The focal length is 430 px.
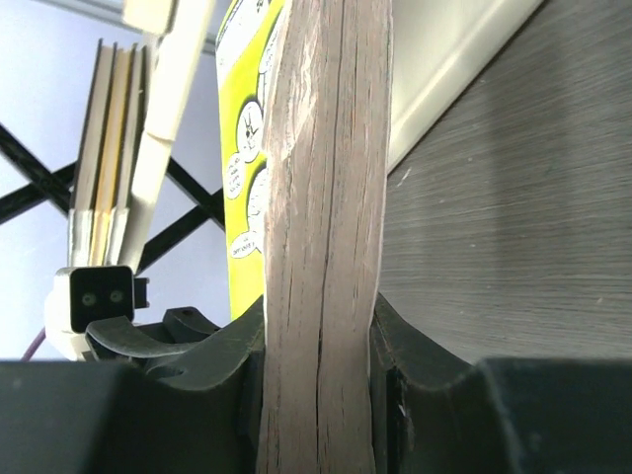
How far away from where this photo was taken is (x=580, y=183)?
0.841 feet

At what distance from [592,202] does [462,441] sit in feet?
0.849

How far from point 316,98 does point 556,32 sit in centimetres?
27.0

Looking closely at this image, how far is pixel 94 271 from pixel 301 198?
23.7cm

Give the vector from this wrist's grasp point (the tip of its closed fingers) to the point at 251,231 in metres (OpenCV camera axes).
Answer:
(-0.031, -0.022, 0.043)

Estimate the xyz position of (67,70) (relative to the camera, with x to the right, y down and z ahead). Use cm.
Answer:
(-42.5, -28.5, 74.5)

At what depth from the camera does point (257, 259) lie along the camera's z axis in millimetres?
187

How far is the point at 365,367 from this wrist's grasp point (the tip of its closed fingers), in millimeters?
55

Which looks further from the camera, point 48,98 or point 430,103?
point 48,98

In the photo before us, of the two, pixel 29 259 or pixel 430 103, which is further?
pixel 29 259

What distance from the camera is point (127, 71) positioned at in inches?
18.32

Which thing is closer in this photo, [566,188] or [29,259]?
[566,188]

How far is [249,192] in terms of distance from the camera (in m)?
0.195

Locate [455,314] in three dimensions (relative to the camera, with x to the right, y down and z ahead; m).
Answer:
(0.111, 0.062, 0.335)

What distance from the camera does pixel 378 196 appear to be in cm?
9.8

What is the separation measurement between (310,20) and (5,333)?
79.0cm

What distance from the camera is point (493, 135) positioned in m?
0.321

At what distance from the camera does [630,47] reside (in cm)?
23.8

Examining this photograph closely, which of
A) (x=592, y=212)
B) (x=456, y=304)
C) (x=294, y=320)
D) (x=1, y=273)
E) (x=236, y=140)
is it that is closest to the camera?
(x=294, y=320)

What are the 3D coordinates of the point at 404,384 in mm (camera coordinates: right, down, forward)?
(14, 23, 65)

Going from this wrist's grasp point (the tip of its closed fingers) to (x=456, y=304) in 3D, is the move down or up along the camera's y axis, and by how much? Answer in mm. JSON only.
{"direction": "down", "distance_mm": 34}

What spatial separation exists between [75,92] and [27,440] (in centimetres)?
85.9

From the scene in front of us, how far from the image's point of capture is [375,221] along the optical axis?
0.098 metres

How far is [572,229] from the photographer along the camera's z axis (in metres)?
0.257

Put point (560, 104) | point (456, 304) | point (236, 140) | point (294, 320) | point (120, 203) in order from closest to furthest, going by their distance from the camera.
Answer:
point (294, 320), point (236, 140), point (560, 104), point (456, 304), point (120, 203)

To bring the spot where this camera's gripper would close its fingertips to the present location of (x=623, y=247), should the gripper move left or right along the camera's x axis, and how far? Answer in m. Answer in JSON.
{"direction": "right", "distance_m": 0.169}

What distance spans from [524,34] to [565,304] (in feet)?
0.643
